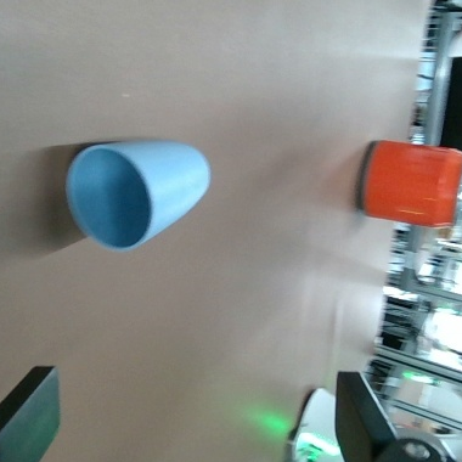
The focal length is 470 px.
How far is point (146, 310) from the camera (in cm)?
46.8
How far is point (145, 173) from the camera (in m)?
0.336
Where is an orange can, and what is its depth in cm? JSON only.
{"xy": [409, 182], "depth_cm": 97.5}
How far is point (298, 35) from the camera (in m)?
0.645
